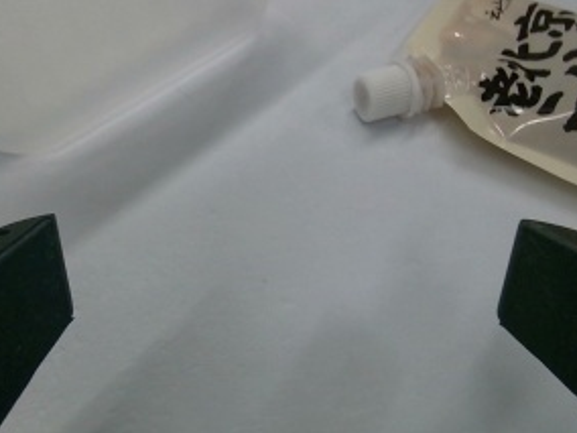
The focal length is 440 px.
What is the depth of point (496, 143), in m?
0.145
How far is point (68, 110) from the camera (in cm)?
15.8
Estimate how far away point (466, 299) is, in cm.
12.6
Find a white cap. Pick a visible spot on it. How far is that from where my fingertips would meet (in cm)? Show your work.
Where the fingertips would meet: pixel (293, 249), depth: about 11.2 cm
White cap: pixel (387, 92), depth: about 15.0 cm
Ahead = object depth - fingertip depth = 15.0 - 11.2 = 3.8 cm
Right of the fingertips: about 3.5 cm
Down from the fingertips: about -5.3 cm
Straight-line distance = sqrt(ahead^2 + right^2 + down^2) = sqrt(3.8^2 + 3.5^2 + (-5.3)^2) = 7.4 cm
